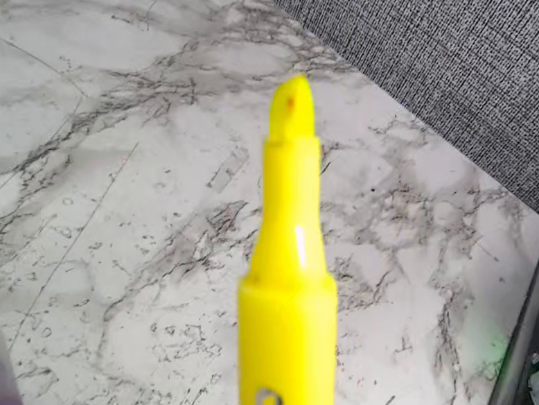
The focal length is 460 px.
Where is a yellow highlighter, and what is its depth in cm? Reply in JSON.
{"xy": [269, 397], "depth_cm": 6.5}
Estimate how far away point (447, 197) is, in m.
0.46
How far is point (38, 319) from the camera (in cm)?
22.9
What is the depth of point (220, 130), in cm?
38.1
